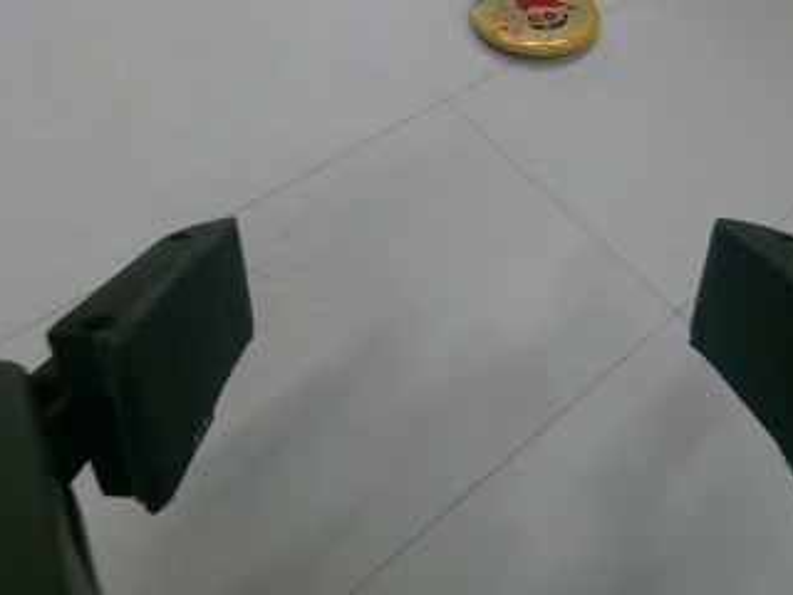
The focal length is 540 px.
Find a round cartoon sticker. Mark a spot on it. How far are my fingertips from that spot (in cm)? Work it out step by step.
Where the fingertips would meet: at (462, 274), depth ≈ 10.8 cm
Round cartoon sticker: at (536, 28), depth ≈ 17.4 cm
Forward = object depth - fingertip depth = 17.4 - 10.8 = 6.6 cm
Right of the fingertips ≈ 2.7 cm
Down from the fingertips ≈ -8.3 cm
Straight-line distance = √(forward² + right² + down²) = √(6.6² + 2.7² + (-8.3)²) = 10.9 cm
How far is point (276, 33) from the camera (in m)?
0.180
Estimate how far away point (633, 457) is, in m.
0.117
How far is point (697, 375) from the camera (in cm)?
12.6
